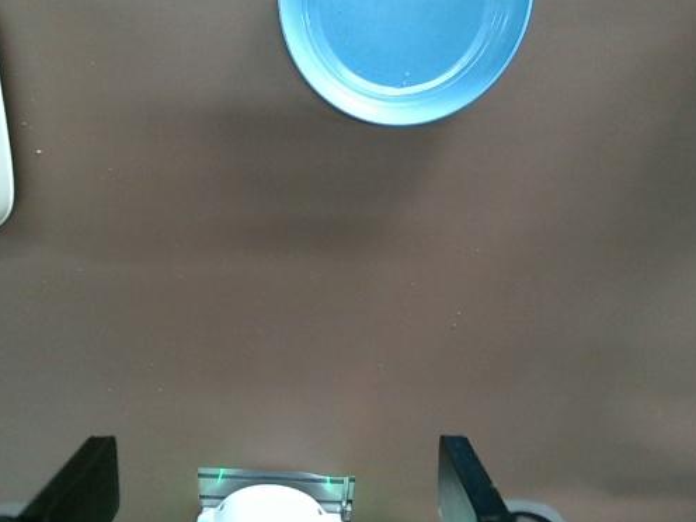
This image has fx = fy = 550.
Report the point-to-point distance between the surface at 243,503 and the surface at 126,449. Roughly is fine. 156 millimetres
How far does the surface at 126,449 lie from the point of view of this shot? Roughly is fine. 653 millimetres
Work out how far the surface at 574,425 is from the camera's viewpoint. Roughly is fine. 659 millimetres
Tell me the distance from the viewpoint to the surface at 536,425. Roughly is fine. 658 millimetres
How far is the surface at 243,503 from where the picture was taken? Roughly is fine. 659 millimetres
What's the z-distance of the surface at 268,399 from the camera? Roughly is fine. 625 millimetres
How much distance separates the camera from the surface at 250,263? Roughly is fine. 544 millimetres
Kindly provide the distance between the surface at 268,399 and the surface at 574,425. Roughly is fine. 360 millimetres
